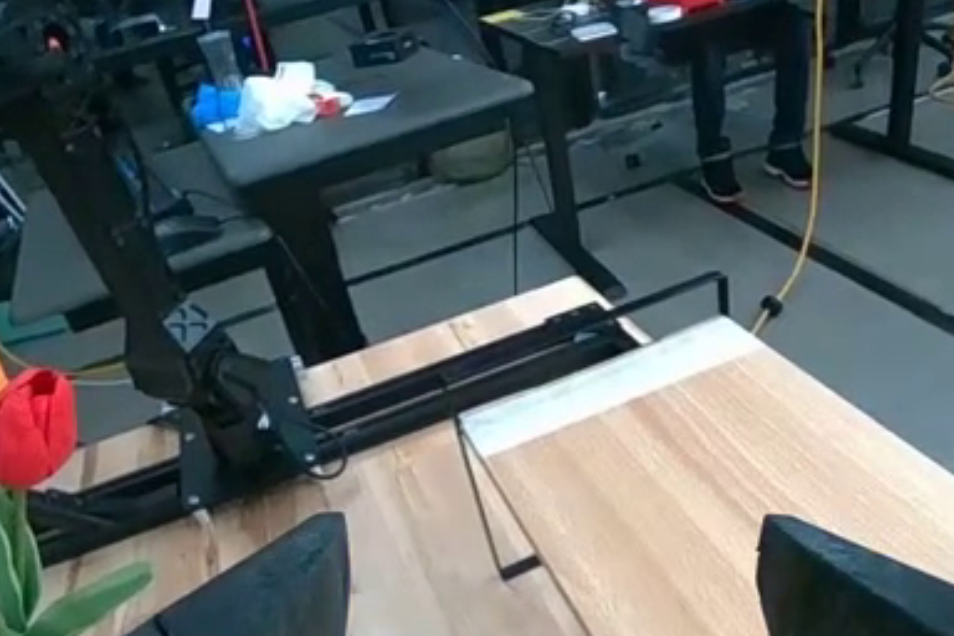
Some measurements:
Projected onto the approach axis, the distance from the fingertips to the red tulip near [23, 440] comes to 162 mm.
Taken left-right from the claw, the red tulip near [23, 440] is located 175 mm to the left.
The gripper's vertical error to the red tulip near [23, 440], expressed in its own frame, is 54 mm down.
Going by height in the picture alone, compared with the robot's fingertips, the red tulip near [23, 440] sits higher.
